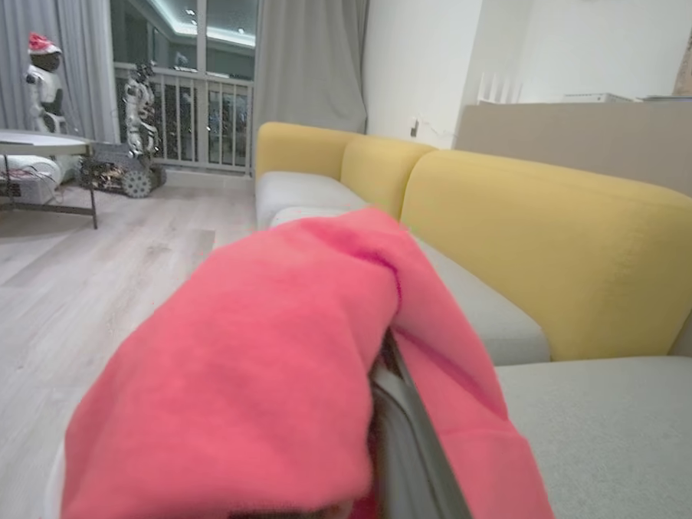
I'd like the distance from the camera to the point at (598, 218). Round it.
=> About 32 inches.
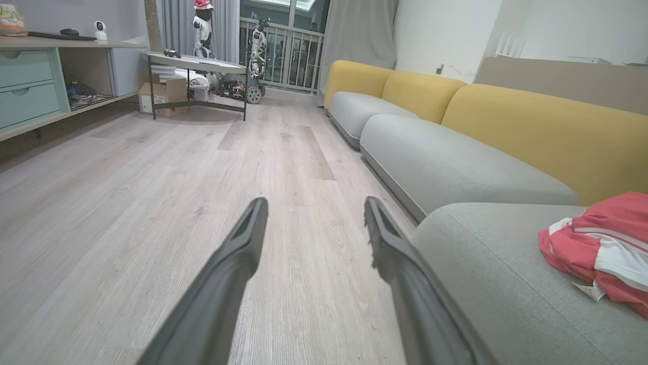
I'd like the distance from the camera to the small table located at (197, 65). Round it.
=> About 72 inches.
